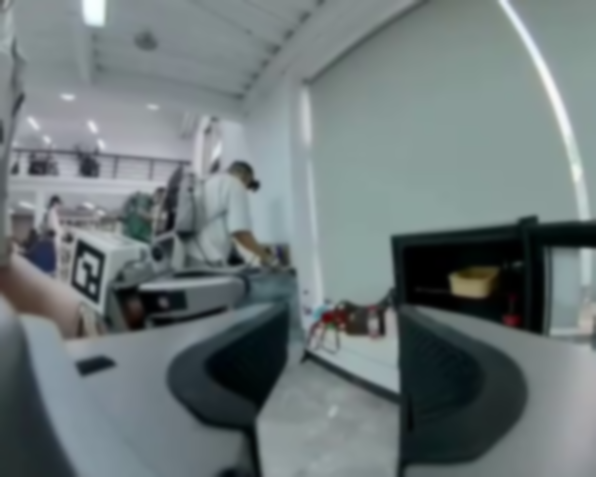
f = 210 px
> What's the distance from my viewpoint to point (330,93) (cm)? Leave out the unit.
157.1
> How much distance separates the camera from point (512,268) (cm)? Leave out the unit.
34.9
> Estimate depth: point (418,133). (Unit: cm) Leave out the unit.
100.0
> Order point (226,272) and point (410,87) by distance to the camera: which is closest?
point (226,272)
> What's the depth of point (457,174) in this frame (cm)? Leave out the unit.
85.7
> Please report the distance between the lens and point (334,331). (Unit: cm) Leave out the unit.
141.4
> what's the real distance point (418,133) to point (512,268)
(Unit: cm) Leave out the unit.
97.6
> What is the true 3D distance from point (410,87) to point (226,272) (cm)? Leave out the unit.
144.3
